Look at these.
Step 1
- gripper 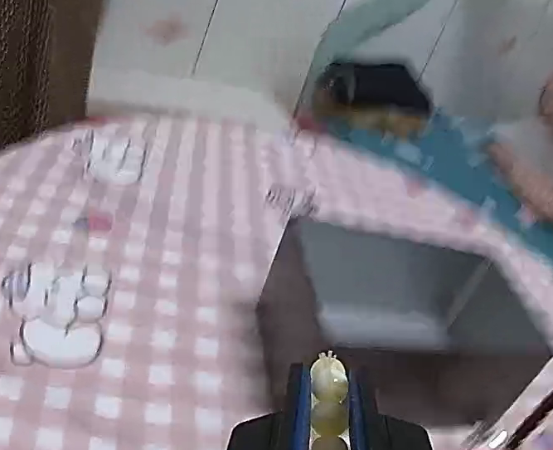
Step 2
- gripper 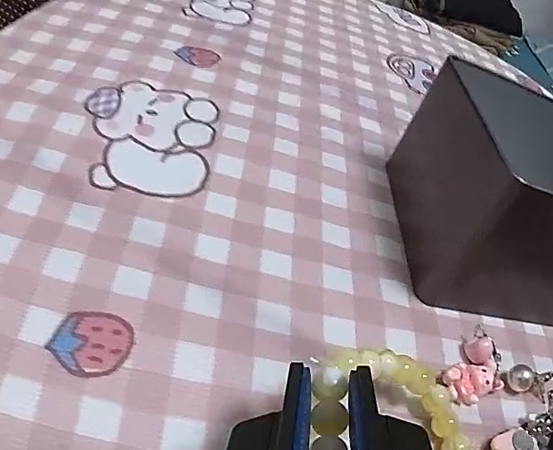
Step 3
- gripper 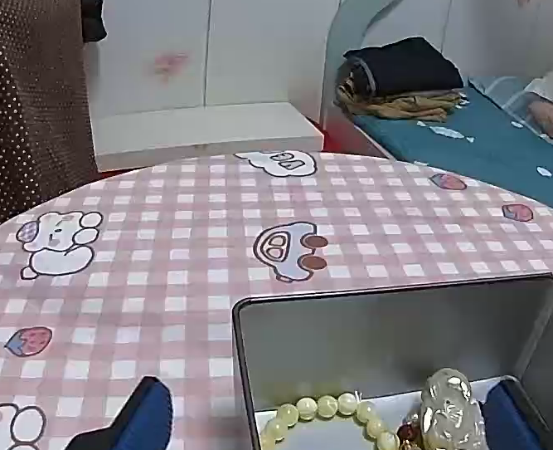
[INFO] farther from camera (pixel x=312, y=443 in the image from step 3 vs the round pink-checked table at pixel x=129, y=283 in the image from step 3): the round pink-checked table at pixel x=129, y=283 in the image from step 3
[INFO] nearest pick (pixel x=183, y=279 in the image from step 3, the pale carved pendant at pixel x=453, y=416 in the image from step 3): the pale carved pendant at pixel x=453, y=416 in the image from step 3
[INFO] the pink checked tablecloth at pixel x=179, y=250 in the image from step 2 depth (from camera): 178 mm
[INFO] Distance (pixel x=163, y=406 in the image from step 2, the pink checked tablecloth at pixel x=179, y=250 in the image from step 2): 59 mm
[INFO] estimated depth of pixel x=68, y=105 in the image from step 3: 923 mm
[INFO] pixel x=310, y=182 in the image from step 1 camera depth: 470 mm
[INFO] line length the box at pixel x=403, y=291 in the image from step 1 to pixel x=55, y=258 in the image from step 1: 219 mm
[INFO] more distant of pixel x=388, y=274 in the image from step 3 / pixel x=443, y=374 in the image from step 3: pixel x=388, y=274 in the image from step 3
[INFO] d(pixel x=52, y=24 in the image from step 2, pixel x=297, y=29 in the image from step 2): 172 mm
